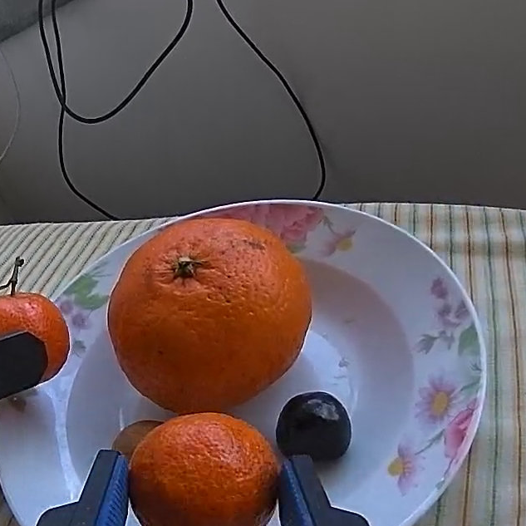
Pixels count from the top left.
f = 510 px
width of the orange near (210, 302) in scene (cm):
6.9
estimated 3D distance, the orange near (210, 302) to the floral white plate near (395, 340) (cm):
7.2
